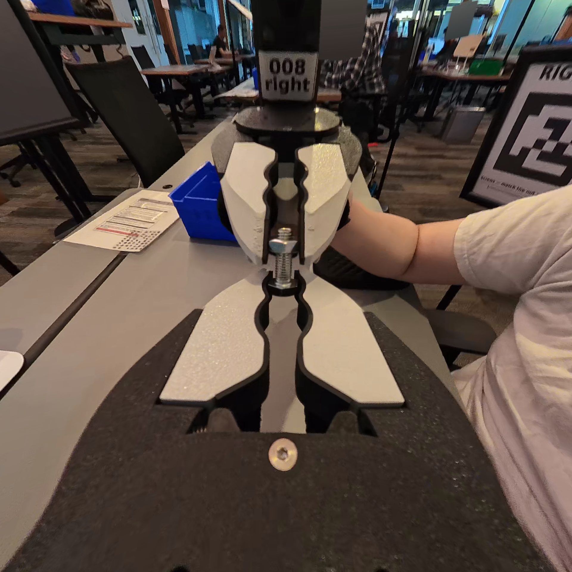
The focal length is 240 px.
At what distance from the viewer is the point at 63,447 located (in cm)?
26.4

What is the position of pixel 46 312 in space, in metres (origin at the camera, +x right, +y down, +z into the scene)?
(-0.396, 0.045, 0.396)

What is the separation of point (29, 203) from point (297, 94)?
3.14 m

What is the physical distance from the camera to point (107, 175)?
2625 millimetres

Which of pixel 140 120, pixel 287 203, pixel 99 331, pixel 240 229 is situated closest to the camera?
pixel 240 229

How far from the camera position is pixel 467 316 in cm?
54.2

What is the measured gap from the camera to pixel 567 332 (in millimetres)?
243

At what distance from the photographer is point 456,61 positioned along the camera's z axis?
376.4cm

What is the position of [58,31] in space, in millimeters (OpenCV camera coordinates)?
(-1494, -1668, 1574)

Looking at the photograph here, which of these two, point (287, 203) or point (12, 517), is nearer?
point (287, 203)

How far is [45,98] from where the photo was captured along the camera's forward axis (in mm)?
647

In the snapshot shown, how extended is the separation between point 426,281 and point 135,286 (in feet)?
1.64

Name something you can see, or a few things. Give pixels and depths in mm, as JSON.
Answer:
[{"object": "nut", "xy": [282, 246], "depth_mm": 101}, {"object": "bare forearm", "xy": [387, 250], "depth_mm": 353}, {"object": "bolt", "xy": [281, 272], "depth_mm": 109}, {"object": "grey counter", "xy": [93, 309], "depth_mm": 401}]

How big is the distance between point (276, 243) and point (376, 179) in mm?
2853

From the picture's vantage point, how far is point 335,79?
5.350ft

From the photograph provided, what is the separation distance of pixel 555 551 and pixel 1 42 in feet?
4.15

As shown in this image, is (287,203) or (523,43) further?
(523,43)

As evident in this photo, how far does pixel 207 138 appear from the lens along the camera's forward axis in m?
1.24
